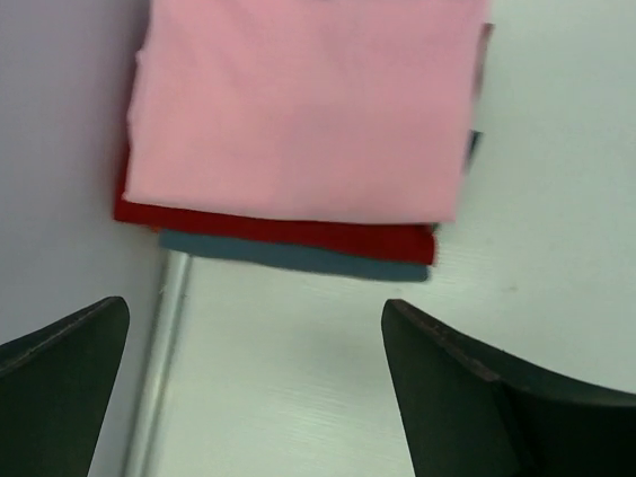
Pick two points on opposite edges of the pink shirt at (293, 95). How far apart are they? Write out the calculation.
Real size ~ 24.5 cm
Edge pixels: (135, 87), (472, 105)
Apparent size = sqrt((472 - 135)**2 + (105 - 87)**2) = 337 px
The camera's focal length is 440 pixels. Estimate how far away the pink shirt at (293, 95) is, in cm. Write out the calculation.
Depth = focal length * real size / apparent size = 440 * 24.5 / 337 = 32.0 cm
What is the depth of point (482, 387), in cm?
8.3
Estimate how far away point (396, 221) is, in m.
0.307
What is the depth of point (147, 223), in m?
0.379
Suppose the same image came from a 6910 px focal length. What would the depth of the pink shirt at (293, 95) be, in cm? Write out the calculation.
Depth = focal length * real size / apparent size = 6910 * 24.5 / 337 = 502.4 cm
